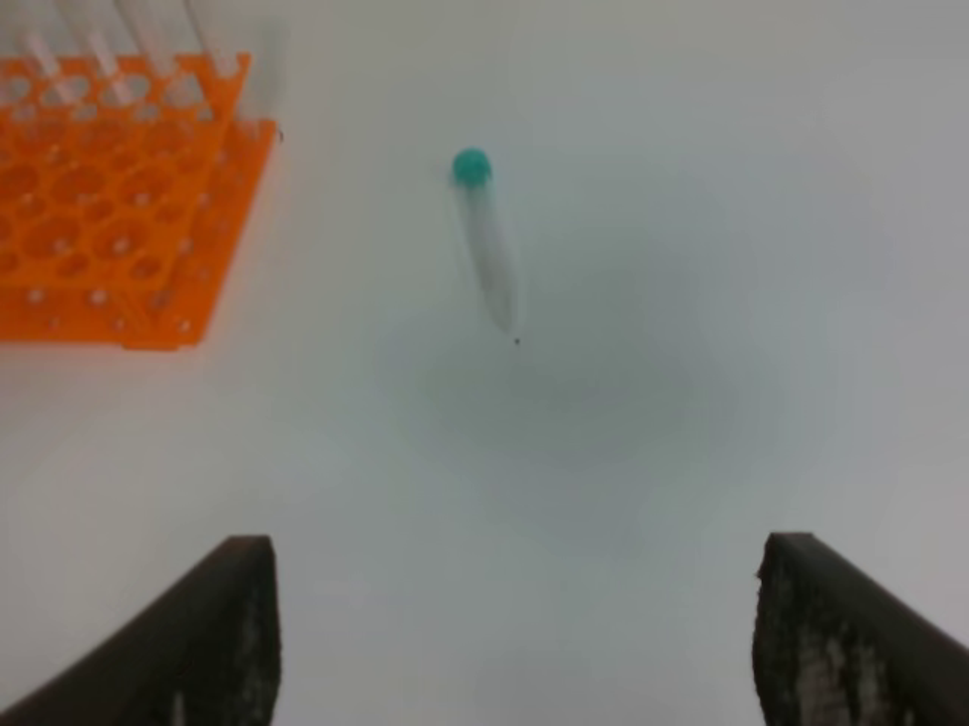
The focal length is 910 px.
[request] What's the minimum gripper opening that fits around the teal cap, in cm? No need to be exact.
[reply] 2 cm
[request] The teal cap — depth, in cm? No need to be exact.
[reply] 51 cm
